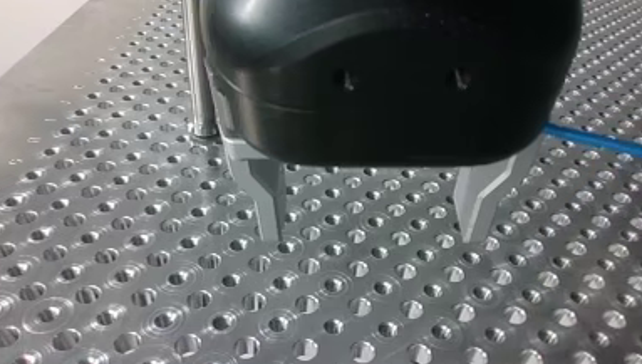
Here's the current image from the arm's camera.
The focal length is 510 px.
Query: hey which is further back, the spot at (x=361, y=171) or the spot at (x=523, y=299)
Reply in plain English.
Result: Seen from the camera, of the spot at (x=361, y=171) and the spot at (x=523, y=299) the further one is the spot at (x=361, y=171).
Query: Which one's nearer, the post @ (x=193, y=62) or the spot at (x=403, y=272)? Reply in plain English.
Result: Between the post @ (x=193, y=62) and the spot at (x=403, y=272), the one more in the foreground is the spot at (x=403, y=272).
Query: Could you estimate how far the spot at (x=183, y=259) is from the camera? Give it in centimeters. Reply in plain English.
Result: The z-distance from the camera to the spot at (x=183, y=259) is 20.6 cm.
Query: So how far away from us is the spot at (x=396, y=284) in this picture? Give it in centimeters. Reply in plain English.
Result: The spot at (x=396, y=284) has a depth from the camera of 20.2 cm.
